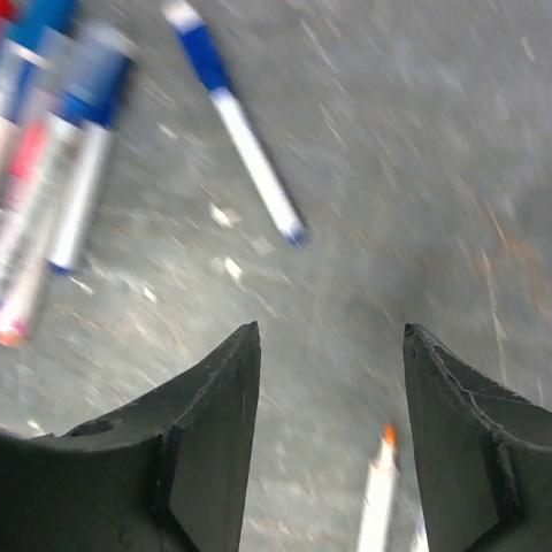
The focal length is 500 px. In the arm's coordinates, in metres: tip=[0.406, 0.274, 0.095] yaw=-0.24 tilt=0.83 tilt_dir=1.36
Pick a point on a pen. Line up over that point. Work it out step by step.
Pen: at (186, 22)
Where the gripper would land: (339, 303)
Error right in the image ≈ -0.066 m
Error up in the image ≈ 0.124 m
Image right, in the arm's axes = (cos(yaw), sin(yaw)) = (cos(-0.24), sin(-0.24)) = (0.971, -0.238)
Image up, in the arm's axes = (-sin(yaw), cos(yaw)) = (0.238, 0.971)
Move = error right * image right + error up * image up = -0.066 * (0.971, -0.238) + 0.124 * (0.238, 0.971) = (-0.035, 0.136) m
Target = tip + move = (0.406, 0.274) + (-0.035, 0.136) = (0.371, 0.410) m
Length of the move = sqrt((-0.035)^2 + 0.136^2) = 0.140 m
Lined up already (within 0.02 m)? 0.140 >= 0.02, so no
